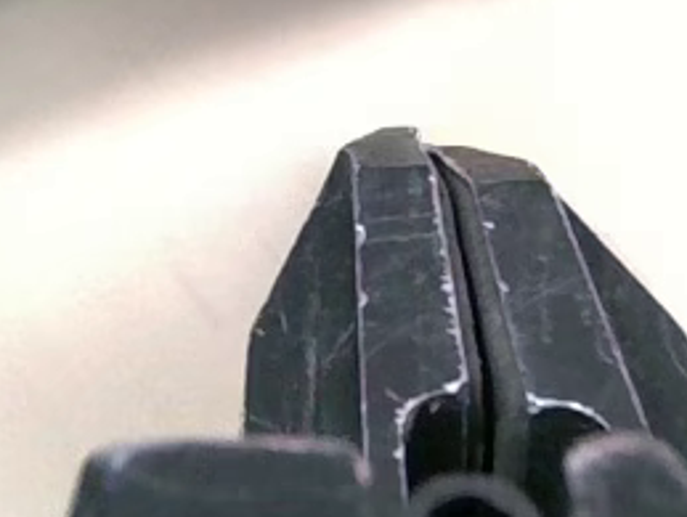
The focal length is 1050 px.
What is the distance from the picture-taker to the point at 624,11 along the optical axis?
0.108 meters

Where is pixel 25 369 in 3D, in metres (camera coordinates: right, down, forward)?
(-0.032, 0.011, 0.106)

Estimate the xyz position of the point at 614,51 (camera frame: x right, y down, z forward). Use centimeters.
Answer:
(2.8, -2.2, 10.7)

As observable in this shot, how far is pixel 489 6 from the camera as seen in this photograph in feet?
0.355

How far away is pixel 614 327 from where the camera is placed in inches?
2.70

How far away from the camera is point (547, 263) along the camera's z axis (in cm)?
7.2

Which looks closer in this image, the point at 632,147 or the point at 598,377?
the point at 598,377

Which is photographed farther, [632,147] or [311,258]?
[632,147]

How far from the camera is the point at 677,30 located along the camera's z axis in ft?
0.351

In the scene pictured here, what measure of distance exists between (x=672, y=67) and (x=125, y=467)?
0.077m

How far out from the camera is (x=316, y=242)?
78 millimetres

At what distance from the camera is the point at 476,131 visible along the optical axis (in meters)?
0.107

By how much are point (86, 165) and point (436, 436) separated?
5.9 cm

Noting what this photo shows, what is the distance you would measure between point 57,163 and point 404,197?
46 millimetres

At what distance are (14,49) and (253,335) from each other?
0.179ft

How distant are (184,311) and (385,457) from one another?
4.8 centimetres

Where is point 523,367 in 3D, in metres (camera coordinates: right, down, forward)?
(0.011, 0.006, 0.064)

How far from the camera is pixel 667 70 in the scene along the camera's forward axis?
0.350 feet

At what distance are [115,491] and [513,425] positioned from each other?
0.024 m

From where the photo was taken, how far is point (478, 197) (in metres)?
0.081
